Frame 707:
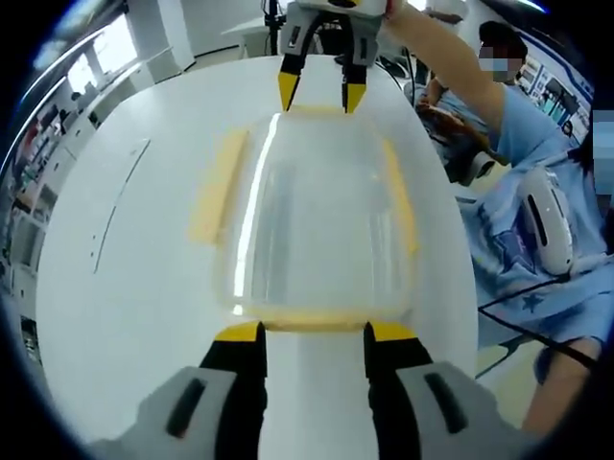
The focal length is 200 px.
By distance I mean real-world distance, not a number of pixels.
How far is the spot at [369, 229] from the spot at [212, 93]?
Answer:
48.3 cm.
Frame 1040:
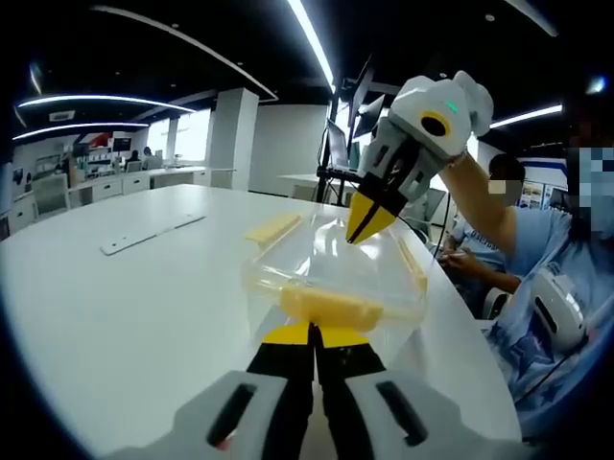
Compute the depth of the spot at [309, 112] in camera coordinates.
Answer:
449.5 cm.
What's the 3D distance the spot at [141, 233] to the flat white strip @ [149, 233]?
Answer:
2.0 cm.
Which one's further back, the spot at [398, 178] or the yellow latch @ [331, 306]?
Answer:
The spot at [398, 178].
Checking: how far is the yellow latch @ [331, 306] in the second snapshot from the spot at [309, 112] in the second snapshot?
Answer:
529.5 cm.
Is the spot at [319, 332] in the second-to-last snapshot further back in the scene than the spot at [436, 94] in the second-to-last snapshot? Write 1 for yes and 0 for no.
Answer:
0
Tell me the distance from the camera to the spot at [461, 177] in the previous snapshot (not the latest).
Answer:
66.6 cm.
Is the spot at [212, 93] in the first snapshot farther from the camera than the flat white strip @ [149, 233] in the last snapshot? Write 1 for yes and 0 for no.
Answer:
1
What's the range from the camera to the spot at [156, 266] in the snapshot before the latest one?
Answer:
19.2 cm.
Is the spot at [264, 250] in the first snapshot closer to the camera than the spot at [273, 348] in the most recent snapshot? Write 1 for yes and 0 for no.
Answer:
0
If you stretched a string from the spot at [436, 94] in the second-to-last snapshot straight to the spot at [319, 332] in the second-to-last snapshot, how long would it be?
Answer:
99.7 cm.
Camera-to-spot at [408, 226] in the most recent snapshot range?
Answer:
66.4 cm.
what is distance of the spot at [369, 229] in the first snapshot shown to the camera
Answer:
21.8 cm.
